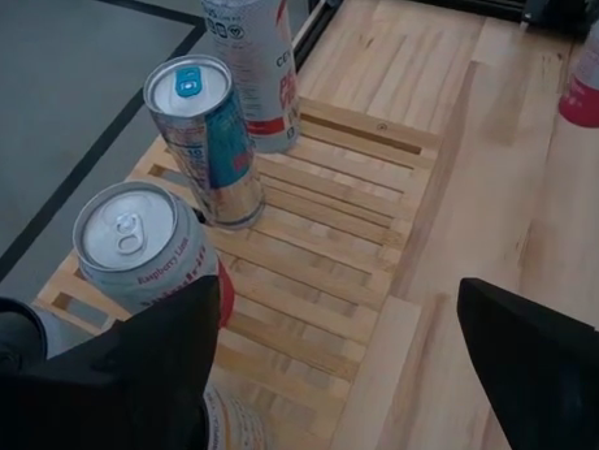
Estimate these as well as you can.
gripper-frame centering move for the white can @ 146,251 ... 9.2 centimeters to the left, then 2.6 centimeters down
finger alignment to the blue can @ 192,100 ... 7.7 centimeters to the left, then 4.2 centimeters up
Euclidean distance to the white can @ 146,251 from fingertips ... 13.2 centimeters
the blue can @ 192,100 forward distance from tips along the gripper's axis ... 14.8 centimeters
